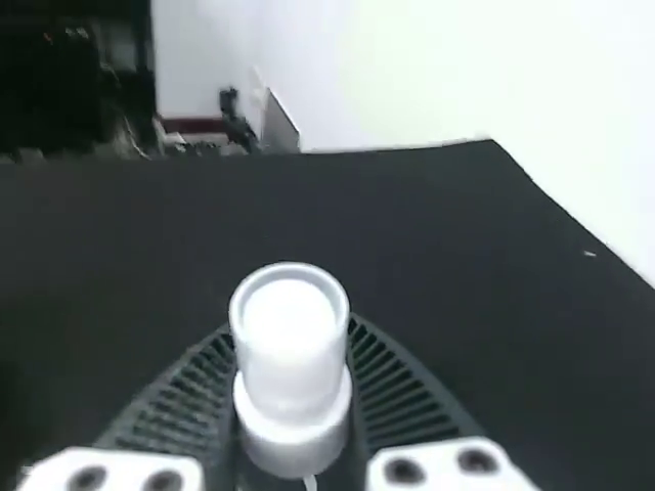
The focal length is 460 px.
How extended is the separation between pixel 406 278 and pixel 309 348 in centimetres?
26.1

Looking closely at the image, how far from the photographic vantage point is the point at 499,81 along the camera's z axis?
54.4 centimetres

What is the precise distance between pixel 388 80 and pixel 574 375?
59.2 centimetres

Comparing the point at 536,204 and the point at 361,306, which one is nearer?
the point at 361,306

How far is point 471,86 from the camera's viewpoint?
1.934ft

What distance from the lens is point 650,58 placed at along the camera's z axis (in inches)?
15.23

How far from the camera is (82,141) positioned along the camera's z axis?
1.673 metres

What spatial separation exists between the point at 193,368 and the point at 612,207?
0.450 metres

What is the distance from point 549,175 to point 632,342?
219 millimetres

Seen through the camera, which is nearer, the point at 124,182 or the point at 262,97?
the point at 124,182

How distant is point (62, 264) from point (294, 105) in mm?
1001

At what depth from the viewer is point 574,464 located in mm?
257

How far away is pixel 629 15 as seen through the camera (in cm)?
39.8

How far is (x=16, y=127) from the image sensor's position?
5.050 ft

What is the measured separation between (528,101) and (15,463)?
0.536 meters

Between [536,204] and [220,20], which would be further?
[220,20]

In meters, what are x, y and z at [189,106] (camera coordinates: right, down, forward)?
(-0.528, -0.538, 1.871)

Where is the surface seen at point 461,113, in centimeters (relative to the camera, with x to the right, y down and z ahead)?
(18.3, -16.8, 61.1)

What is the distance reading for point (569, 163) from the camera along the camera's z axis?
18.53 inches

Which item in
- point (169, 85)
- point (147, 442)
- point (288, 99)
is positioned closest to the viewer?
point (147, 442)

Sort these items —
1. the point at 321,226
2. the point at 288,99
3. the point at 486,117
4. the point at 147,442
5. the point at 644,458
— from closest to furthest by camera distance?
the point at 147,442 → the point at 644,458 → the point at 321,226 → the point at 486,117 → the point at 288,99

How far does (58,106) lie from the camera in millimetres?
1586

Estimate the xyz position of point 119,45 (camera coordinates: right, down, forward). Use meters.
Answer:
(-0.738, -0.714, 1.707)
